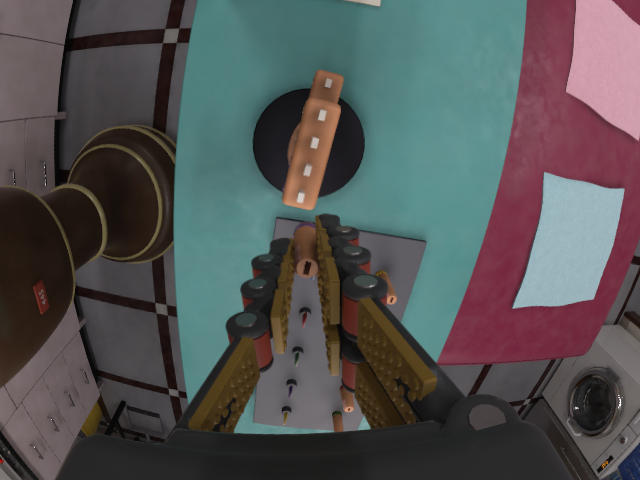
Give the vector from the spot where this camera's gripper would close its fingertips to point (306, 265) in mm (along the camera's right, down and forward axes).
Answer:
(0, 0, 6)

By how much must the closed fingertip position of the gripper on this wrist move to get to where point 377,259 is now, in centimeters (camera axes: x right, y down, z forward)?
(8.6, 1.3, 27.0)

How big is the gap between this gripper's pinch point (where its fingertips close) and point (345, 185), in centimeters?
25.6

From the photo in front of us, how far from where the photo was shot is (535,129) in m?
0.483

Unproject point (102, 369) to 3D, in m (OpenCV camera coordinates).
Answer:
(-1.301, 0.774, 1.521)

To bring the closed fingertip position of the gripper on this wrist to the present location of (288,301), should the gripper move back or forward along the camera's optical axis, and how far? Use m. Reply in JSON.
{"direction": "back", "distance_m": 0.029}

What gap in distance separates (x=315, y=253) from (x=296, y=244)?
18 mm

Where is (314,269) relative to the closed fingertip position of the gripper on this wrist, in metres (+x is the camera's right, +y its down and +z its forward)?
(0.005, 0.002, -0.003)

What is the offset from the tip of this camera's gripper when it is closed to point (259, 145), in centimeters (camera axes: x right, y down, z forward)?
(-6.5, -12.6, 20.2)

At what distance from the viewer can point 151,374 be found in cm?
153.0

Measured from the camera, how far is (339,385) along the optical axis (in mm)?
522

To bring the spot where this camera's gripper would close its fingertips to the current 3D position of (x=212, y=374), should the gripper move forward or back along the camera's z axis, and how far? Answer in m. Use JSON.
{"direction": "back", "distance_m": 0.087}

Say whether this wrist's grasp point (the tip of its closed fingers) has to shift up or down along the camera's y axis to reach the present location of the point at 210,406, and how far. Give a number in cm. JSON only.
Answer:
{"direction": "down", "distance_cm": 2.8}

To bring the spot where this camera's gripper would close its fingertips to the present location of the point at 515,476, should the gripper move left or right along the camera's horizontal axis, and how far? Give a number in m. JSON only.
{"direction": "right", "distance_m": 0.037}

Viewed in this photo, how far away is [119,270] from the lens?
129.8 cm

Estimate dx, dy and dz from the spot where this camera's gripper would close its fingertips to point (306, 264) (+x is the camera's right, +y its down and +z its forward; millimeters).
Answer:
(0, 0, 6)

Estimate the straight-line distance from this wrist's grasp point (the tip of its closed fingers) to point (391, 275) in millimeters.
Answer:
302

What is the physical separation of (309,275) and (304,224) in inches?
1.91

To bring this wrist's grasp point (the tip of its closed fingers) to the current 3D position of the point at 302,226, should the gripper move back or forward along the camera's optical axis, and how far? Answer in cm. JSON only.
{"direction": "forward", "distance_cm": 3.5}
